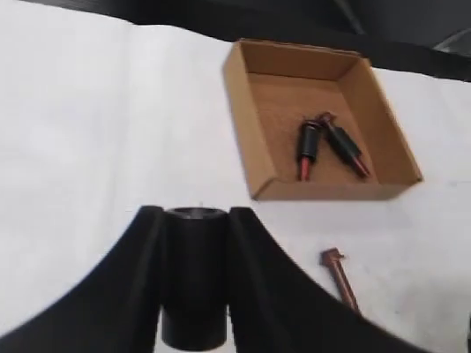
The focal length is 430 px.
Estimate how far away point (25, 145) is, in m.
0.330
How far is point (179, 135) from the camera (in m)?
0.381
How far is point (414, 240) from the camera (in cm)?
39.5
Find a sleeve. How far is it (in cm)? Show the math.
Position in the image: (190, 300)
Edge pixels: (164, 278), (226, 280)
Size in the image = √((226 - 164)² + (280 - 278)²) = 62 px
True size ≈ 1.5 cm
Distance from the camera = focal length × true size / size in the image = 430 × 1.5 / 62 = 10.4 cm
